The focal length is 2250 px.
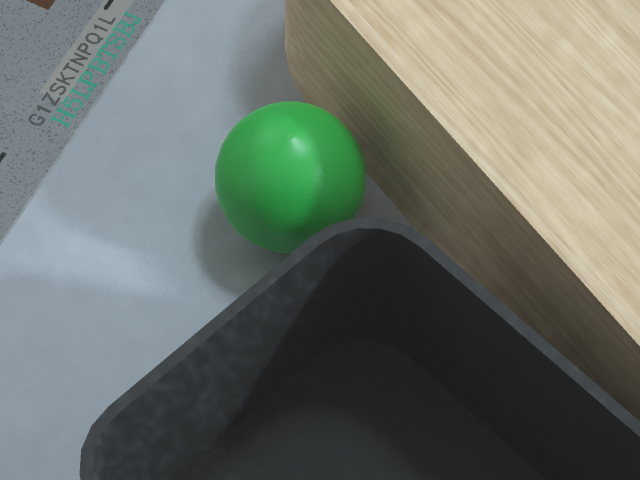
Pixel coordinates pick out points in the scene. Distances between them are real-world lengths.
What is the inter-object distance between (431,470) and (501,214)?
0.321 feet

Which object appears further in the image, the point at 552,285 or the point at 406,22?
the point at 406,22

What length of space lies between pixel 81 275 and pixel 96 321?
0.068 ft

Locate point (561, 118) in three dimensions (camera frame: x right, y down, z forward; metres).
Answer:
(0.095, -0.048, 0.886)

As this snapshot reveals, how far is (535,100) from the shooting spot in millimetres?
890

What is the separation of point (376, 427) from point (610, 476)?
96 mm

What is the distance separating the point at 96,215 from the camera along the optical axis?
865mm

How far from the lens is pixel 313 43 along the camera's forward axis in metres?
0.851

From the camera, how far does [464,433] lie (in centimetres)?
81.6

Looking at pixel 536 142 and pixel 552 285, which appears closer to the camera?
pixel 552 285

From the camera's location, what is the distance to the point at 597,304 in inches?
29.71

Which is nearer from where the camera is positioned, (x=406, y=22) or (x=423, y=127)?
(x=423, y=127)

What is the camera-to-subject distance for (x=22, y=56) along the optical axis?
1953 millimetres

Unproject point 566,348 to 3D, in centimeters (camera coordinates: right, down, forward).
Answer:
(8.8, 3.9, 79.8)

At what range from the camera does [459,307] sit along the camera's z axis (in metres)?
0.768

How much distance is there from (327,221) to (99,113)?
120 millimetres

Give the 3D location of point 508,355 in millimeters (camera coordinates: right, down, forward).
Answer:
(64, 39, 763)

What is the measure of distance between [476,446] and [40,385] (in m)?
0.162

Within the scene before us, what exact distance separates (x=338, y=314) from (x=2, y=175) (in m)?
1.114

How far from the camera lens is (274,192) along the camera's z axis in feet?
2.670

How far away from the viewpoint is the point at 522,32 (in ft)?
2.975
